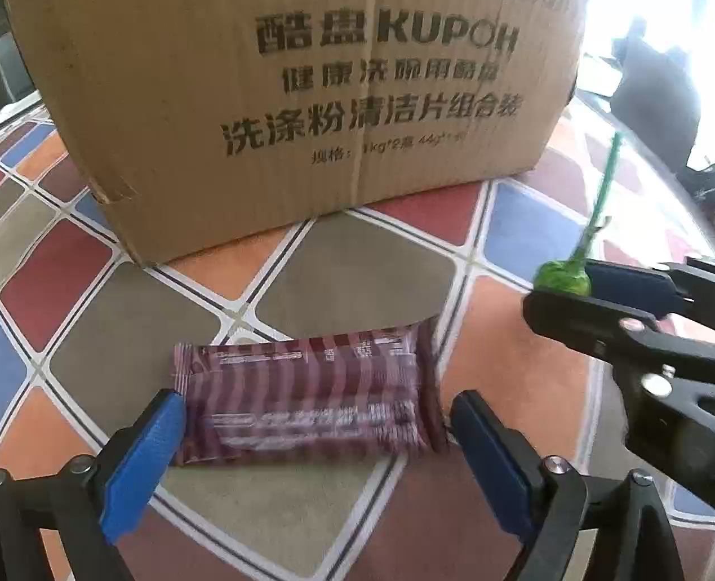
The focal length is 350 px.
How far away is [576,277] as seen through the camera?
0.360 ft

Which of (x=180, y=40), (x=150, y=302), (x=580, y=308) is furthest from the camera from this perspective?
(x=150, y=302)

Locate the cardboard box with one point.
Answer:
[300, 83]

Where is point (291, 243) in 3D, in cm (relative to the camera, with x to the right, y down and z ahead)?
(-2.9, -2.1, 15.0)

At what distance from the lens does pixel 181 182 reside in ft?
0.34

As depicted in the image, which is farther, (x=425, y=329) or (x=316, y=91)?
(x=425, y=329)

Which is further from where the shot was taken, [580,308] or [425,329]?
[425,329]

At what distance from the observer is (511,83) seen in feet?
0.40

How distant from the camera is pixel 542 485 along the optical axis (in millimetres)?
64

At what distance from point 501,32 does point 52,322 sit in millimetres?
233

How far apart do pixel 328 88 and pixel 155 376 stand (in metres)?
0.12

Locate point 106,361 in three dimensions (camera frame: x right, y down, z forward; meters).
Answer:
(-0.102, 0.029, 0.113)

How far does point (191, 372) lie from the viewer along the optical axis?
11.2 cm

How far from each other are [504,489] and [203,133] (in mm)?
133

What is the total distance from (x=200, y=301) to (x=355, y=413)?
0.08 m

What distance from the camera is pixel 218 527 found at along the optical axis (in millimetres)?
87

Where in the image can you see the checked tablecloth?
(12, 320)

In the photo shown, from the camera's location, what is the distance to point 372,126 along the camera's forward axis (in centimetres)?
12.0

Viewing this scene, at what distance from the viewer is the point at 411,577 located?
3.30 inches
